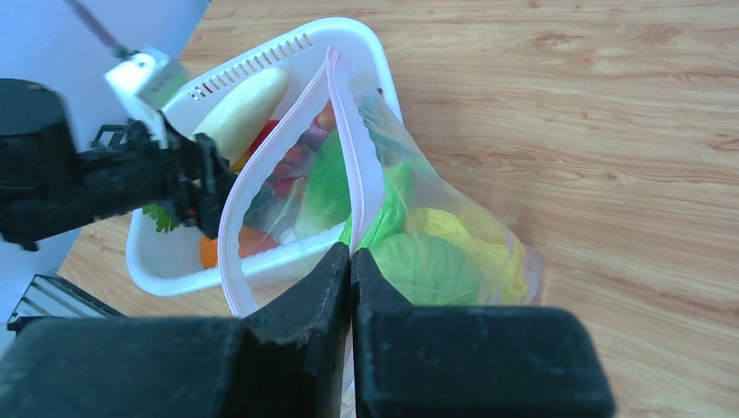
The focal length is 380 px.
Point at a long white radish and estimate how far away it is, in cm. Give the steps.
Position in the image: (234, 122)
Endpoints: (228, 93), (265, 123)
Span in pixels = sqrt((265 - 228)**2 + (123 - 93)**2) = 48 px
Real span ~ 5.9 cm
Distance = focal length * real span / span in pixels = 380 * 5.9 / 48 = 46.7 cm
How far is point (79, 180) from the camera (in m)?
0.284
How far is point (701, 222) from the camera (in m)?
0.357
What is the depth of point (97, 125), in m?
0.755
